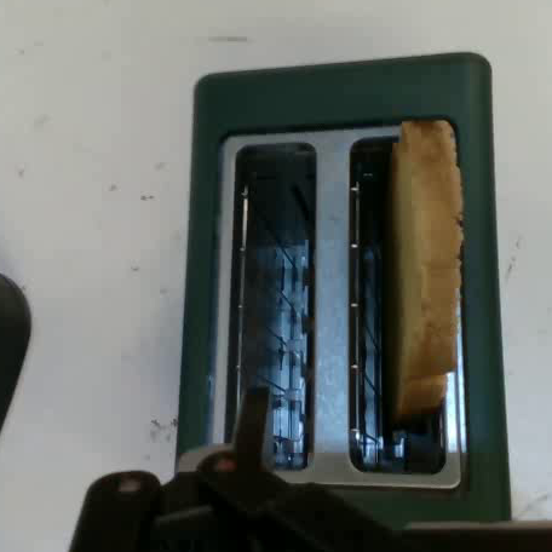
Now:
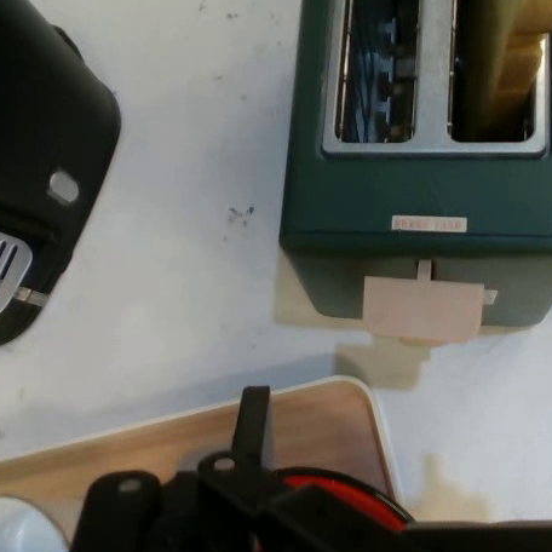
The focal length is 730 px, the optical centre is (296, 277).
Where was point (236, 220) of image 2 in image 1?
[159, 435]
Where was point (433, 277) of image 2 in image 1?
out of view
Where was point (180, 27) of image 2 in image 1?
[94, 210]
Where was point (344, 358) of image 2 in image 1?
out of view
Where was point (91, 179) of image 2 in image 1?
out of view
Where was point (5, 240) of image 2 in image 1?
out of view
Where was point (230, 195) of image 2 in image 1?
[152, 405]
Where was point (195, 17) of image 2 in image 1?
[109, 199]
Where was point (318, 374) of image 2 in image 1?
out of view
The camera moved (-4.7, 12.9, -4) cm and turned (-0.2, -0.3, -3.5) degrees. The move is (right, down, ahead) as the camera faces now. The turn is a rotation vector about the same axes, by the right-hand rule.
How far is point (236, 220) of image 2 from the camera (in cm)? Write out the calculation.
Match in image 1: (159, 435)
Lens distortion: small
Without the rotation = (159, 435) rotated by (0.2, 0.3, 3.5) degrees = (154, 424)
Shift in y = 424 - 220 = 204 px
Pixels from centre = 424 - 277 = 147 px
Depth = (focal length * move down - pixels from centre * move ahead) / shift = (730 * 12.9 - 147 * (-4)) / 204 = (9417 - (-588)) / 204 = 10005 / 204 = 49.0 cm
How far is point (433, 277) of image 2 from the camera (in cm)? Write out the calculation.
Match in image 1: out of view, so can't triangulate
Depth by eye ≈ 33.5 cm
